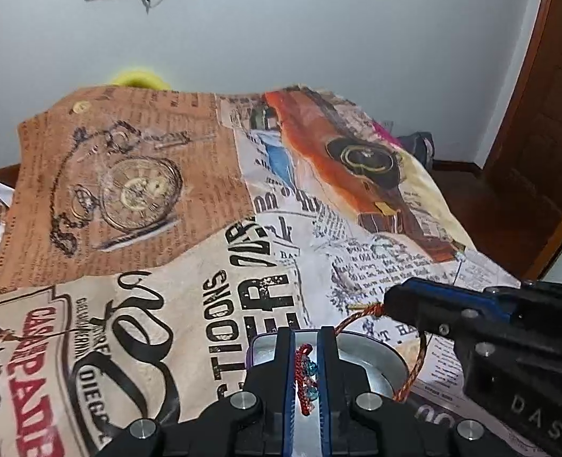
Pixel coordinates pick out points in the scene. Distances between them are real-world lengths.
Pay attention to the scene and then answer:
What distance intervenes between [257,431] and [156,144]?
499 mm

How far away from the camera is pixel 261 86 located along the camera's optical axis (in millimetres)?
1312

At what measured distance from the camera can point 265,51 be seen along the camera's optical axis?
120.6 cm

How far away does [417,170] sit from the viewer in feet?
2.077

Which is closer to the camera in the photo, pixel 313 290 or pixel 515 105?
pixel 313 290

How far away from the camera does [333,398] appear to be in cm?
7.7

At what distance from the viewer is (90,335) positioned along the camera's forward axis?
0.227 meters

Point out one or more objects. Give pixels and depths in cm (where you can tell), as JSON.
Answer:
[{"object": "heart-shaped purple tin", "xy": [373, 365]}, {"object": "bed", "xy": [121, 284], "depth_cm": 33.6}]

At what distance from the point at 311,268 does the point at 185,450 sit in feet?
0.709

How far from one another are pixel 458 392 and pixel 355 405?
174 mm

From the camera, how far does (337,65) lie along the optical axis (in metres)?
1.326

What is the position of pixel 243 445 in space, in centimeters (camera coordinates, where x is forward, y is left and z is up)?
(6.3, 1.0, -5.0)

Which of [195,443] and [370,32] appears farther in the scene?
[370,32]

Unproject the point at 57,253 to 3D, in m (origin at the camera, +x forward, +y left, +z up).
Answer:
(0.365, 0.304, -0.027)

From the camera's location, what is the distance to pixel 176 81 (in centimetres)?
118.1

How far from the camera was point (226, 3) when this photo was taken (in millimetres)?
1029

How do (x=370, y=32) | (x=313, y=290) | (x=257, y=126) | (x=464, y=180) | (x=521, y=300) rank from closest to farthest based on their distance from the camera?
(x=521, y=300) < (x=313, y=290) < (x=257, y=126) < (x=370, y=32) < (x=464, y=180)

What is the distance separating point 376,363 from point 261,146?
441 millimetres
